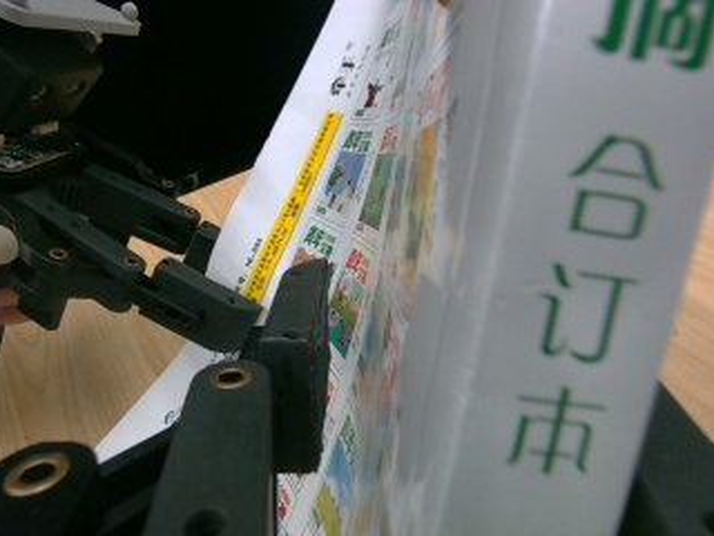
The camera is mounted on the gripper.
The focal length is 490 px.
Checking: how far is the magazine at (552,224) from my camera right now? The camera is 4.0 centimeters from the magazine at (552,224).
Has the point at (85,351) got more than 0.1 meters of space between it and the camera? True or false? True.
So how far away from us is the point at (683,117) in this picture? Roughly 3.7 centimeters from the viewpoint.
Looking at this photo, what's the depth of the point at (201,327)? Looks like 17.7 centimeters.
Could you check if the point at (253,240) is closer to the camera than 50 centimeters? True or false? True.
